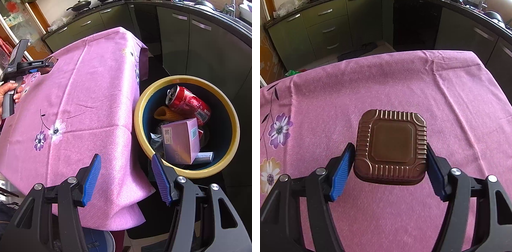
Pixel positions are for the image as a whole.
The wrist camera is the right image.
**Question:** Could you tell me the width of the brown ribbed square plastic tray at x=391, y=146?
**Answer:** About 0.057 m.

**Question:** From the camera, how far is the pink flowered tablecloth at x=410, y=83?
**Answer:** About 0.222 m.

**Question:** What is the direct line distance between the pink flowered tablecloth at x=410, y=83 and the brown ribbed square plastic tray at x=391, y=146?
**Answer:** About 0.147 m.

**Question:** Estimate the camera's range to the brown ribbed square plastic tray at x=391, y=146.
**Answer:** About 0.101 m.

